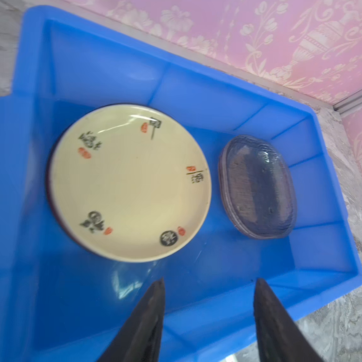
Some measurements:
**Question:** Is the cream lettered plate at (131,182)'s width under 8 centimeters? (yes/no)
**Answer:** No

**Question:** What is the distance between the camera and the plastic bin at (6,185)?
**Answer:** Looks like 11.3 centimeters.

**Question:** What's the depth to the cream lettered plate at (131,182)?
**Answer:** I'd estimate 22.0 centimeters.

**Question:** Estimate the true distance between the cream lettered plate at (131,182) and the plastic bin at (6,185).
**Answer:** 11.0 centimeters or so.

